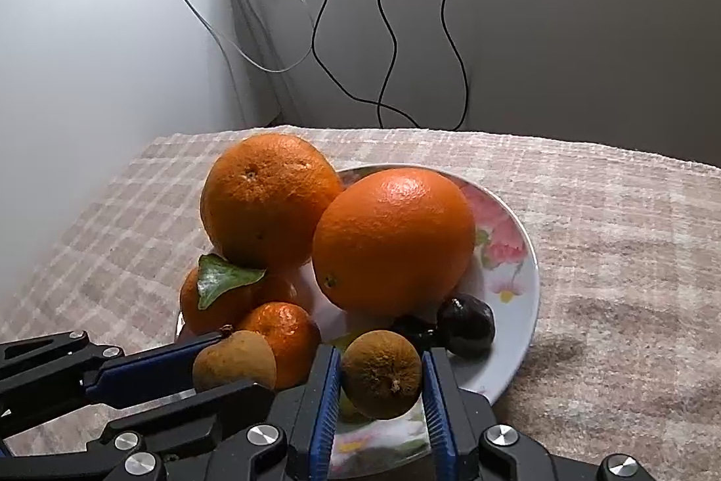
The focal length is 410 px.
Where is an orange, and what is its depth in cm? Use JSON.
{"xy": [393, 242], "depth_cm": 15.1}
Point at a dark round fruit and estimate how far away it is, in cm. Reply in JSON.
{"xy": [463, 319], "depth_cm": 14.6}
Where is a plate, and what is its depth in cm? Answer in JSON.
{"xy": [503, 269], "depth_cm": 17.2}
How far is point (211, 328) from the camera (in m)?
0.173
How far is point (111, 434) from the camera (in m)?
0.085
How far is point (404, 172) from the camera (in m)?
0.171
